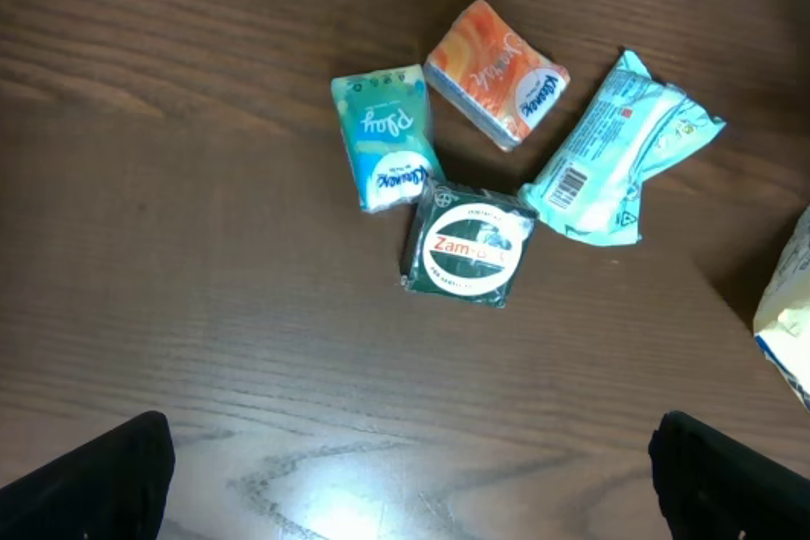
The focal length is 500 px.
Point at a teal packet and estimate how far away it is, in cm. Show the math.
Location: (644, 127)
Edges: (565, 234), (675, 88)
Span in the image = √((675 - 565)² + (234 - 88)²) = 183 px
Actual span ≈ 10.7 cm
Depth = focal length × actual span / span in the image = 500 × 10.7 / 183 = 29.2 cm
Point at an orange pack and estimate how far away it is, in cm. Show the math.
Location: (502, 83)
Edges: (447, 35), (542, 116)
Span in the image = √((542 - 447)² + (116 - 35)²) = 125 px
Actual span ≈ 7.2 cm
Depth = focal length × actual span / span in the image = 500 × 7.2 / 125 = 28.8 cm
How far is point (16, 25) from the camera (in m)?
0.280
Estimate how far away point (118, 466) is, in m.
0.083
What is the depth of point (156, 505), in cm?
9.4
